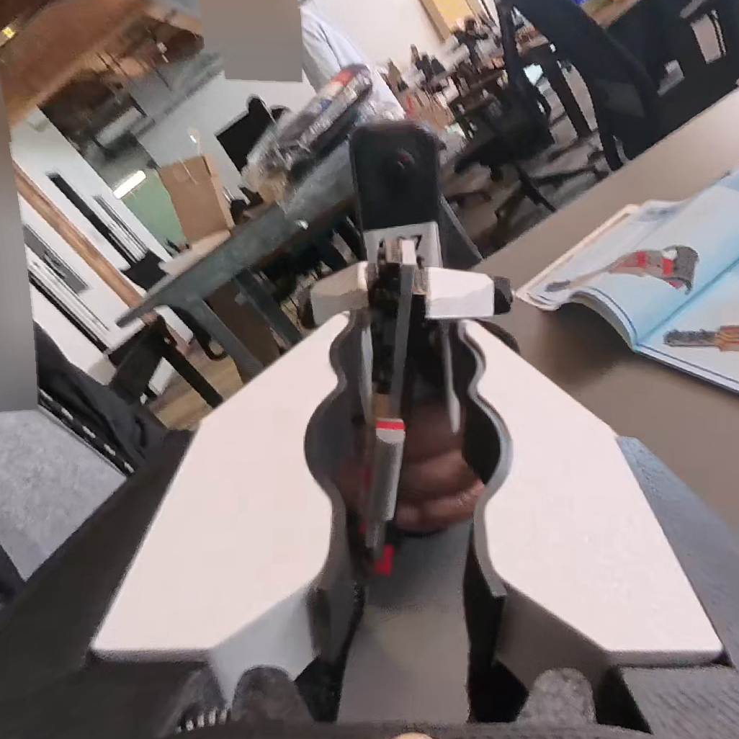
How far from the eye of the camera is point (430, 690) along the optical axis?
0.791ft

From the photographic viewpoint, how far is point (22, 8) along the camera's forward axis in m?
4.96

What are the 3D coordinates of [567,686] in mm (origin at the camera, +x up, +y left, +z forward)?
(-33, -21, 58)

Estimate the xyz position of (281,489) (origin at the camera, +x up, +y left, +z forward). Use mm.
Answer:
(-17, 12, 85)

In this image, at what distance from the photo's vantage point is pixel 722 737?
0.178 ft

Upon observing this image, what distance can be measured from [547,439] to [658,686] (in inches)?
1.59

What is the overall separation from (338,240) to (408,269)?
12.822 feet

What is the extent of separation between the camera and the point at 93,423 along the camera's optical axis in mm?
358

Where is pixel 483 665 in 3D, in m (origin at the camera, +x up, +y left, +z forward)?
(-0.119, -0.047, 0.229)

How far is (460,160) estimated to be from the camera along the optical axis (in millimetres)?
2972

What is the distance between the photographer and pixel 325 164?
1703mm

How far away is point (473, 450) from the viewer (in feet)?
0.36

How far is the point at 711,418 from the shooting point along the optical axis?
0.827 ft

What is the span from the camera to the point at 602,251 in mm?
441
